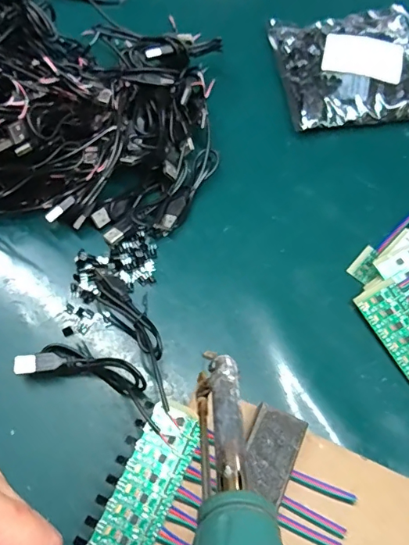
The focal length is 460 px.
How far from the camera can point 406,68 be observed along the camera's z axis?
1.471 feet

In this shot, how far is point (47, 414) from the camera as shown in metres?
0.302

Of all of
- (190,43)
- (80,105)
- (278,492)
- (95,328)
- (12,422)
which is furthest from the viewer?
(190,43)

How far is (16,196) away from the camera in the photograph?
14.39 inches

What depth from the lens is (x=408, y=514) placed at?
0.838ft

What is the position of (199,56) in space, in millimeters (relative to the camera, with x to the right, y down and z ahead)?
(-5, -189, 432)

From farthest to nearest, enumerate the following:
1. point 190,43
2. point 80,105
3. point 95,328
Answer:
point 190,43 > point 80,105 > point 95,328

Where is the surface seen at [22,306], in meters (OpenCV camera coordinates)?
(-0.135, 0.026, 0.338)

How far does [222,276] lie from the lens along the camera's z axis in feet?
1.196

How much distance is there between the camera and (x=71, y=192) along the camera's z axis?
0.360 meters

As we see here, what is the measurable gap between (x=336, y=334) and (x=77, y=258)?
8.07 inches

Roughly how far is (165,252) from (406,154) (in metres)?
0.237

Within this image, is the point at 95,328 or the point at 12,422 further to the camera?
the point at 95,328

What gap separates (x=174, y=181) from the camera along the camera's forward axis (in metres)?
0.382

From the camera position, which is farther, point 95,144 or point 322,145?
point 322,145

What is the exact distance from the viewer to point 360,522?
25.2 centimetres

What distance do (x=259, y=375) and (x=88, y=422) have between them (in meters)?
0.122

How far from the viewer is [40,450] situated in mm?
289

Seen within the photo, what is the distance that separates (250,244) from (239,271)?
0.026 m

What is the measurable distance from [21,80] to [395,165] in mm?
312

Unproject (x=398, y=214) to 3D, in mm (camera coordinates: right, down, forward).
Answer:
(162, -47, 399)

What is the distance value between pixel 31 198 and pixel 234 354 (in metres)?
0.201

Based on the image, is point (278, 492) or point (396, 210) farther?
point (396, 210)
